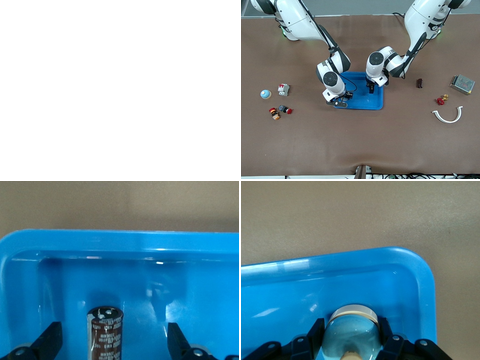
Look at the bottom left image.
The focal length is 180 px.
1. To point the jaws dead-on at the brown capacitor @ <107, 346>, how much should they move horizontally and vertically in the gripper's own frame?
5 mm left and 0 mm down
